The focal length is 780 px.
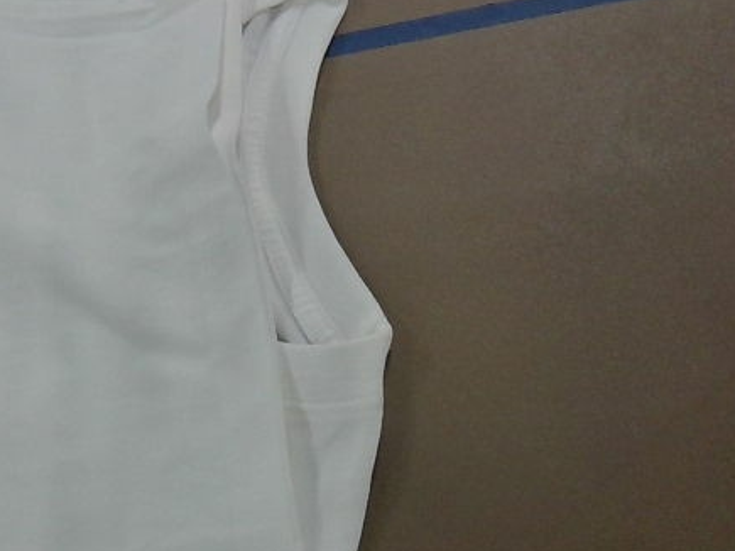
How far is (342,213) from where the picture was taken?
0.964 feet

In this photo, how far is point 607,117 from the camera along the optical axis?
0.948ft

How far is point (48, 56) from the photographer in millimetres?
338

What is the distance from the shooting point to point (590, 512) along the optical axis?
0.811ft

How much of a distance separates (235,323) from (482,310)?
8.9 cm

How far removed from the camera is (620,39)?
11.75 inches

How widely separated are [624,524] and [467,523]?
0.155ft

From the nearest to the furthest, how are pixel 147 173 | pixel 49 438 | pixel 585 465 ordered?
pixel 585 465 → pixel 49 438 → pixel 147 173

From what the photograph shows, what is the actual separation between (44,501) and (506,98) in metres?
0.23

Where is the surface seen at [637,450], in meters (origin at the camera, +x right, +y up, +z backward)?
(0.084, -0.055, -0.251)

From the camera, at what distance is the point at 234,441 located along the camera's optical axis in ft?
0.89

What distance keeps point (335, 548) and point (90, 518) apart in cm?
8.9

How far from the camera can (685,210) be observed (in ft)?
0.90

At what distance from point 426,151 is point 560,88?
2.11 inches

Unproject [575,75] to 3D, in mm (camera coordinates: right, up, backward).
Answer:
(76, 74, -297)

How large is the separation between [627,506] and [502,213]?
10.5cm

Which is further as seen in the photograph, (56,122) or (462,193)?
(56,122)

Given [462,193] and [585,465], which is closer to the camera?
[585,465]

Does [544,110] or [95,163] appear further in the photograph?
[95,163]

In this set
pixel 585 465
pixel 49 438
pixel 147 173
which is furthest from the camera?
pixel 147 173

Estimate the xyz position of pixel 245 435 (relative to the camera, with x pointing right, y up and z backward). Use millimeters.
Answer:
(-43, -56, -271)

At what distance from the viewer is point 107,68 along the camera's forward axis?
1.082 feet

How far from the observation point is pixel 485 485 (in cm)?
25.4
